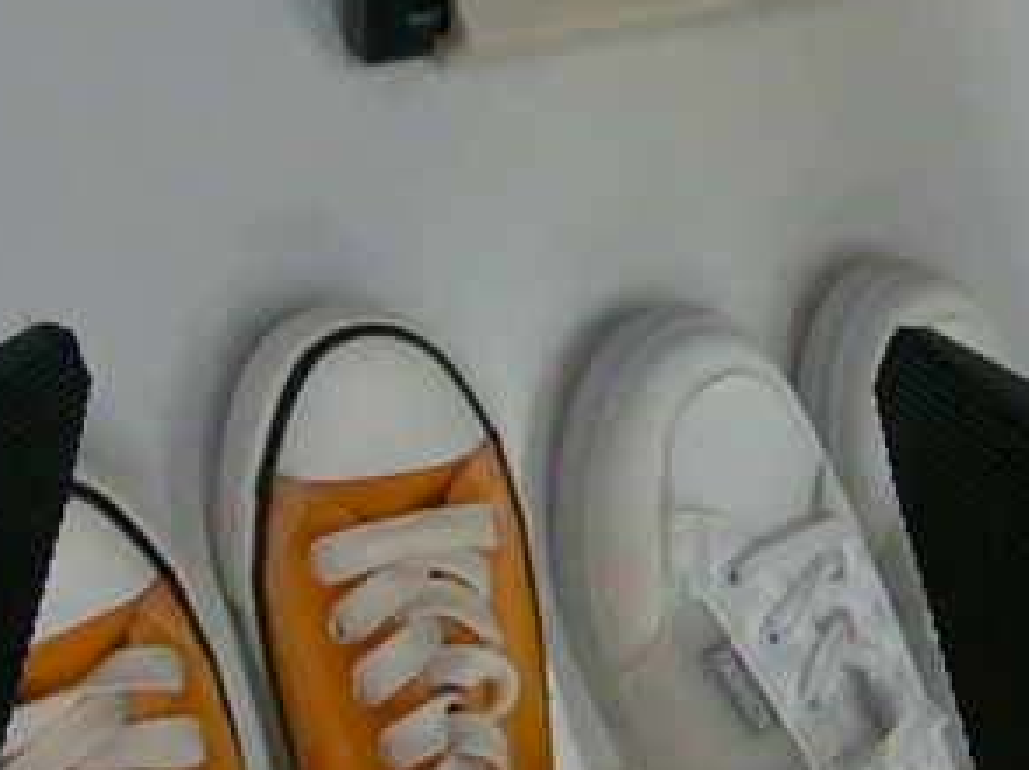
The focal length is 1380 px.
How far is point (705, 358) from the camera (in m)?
0.42
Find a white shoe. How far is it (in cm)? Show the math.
Location: (736, 635)
Opposite edges: (620, 744), (904, 645)
Apparent size = √((904 − 620)² + (744 − 645)²) = 301 px
Real size ≈ 9.0 cm
Depth = focal length × real size / apparent size = 1380 × 9.0 / 301 = 41.3 cm
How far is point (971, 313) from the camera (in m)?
0.47
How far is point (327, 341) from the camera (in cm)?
38.1
